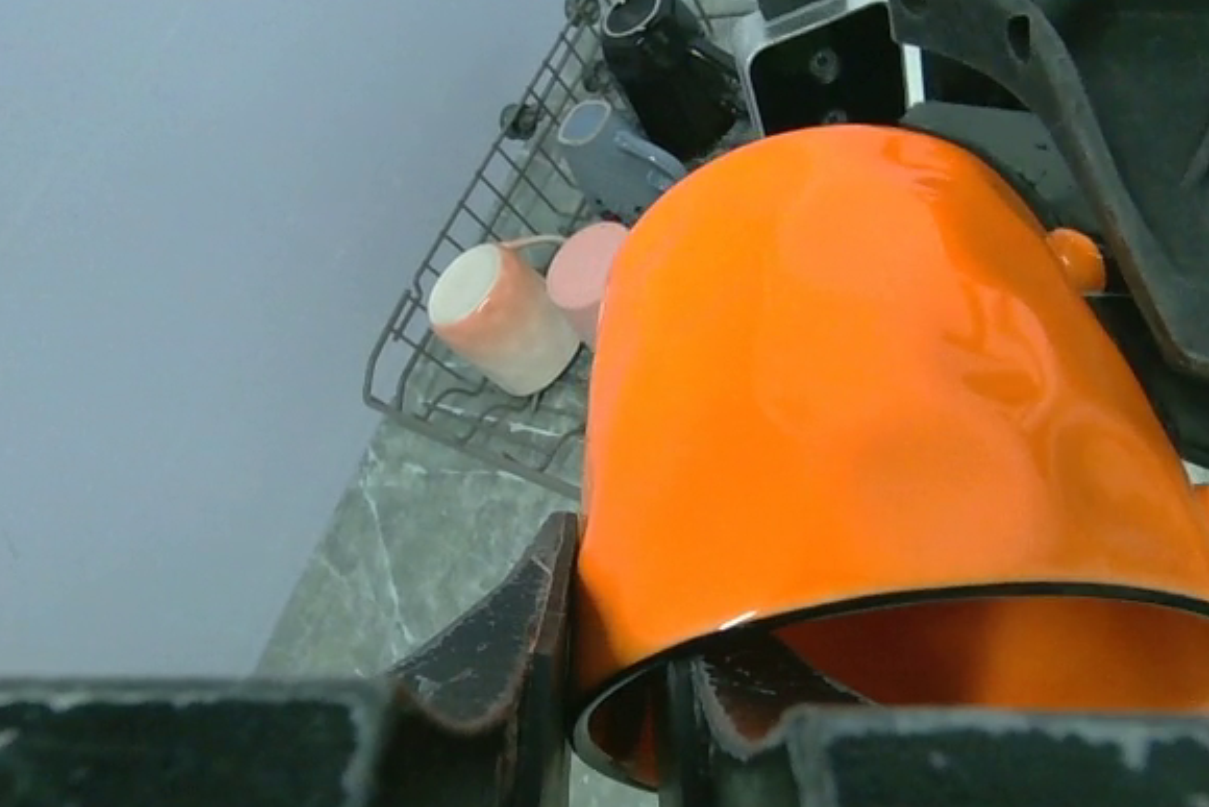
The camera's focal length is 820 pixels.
If something moved straight from the lens to each object at the same pace, which trip, to the orange mug at [876, 445] or the black mug at [678, 80], would be quicker? Answer: The orange mug
Which side of the photo, top or bottom, should a crop start from so that the orange mug at [876, 445] disappears before the black mug at [678, 80]? Answer: Bottom
For which would a laser rangefinder at the camera measure a shorter light flight time: the black mug at [678, 80] or the orange mug at [876, 445]? Answer: The orange mug
